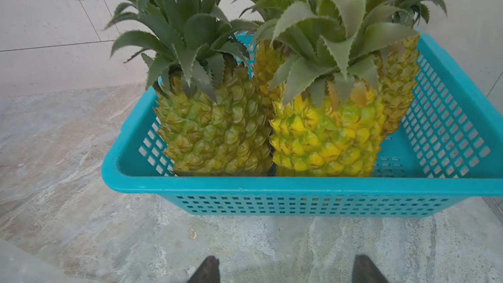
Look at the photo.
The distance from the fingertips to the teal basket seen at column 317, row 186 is 3.7 in.
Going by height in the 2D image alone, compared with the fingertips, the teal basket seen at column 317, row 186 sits higher.
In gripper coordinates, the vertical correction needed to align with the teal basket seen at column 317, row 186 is 1.3 in down.
